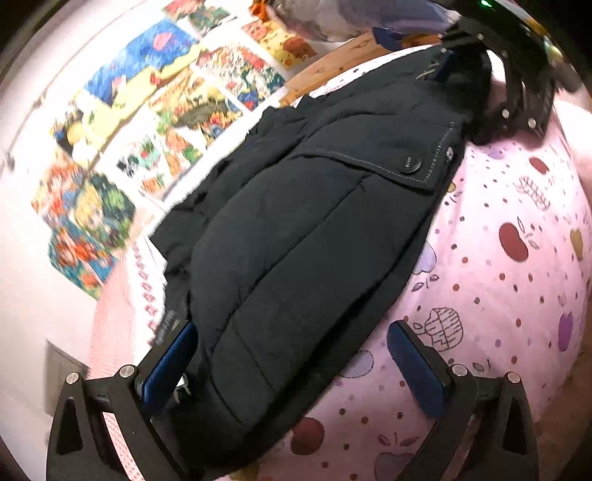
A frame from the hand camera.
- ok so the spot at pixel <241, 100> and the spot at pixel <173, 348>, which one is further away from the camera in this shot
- the spot at pixel <241, 100>
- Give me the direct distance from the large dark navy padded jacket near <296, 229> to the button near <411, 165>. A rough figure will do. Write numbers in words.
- three inches
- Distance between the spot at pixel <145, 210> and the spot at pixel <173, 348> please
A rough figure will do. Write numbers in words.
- thirty-six inches
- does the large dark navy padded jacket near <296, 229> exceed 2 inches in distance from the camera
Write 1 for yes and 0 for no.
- 1
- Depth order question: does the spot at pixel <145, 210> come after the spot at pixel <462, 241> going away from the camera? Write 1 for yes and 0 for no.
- 1
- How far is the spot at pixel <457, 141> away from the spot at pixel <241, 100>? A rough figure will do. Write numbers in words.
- thirty-nine inches
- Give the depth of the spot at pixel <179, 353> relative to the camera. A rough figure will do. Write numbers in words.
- three inches
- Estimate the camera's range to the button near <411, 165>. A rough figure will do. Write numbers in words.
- four inches
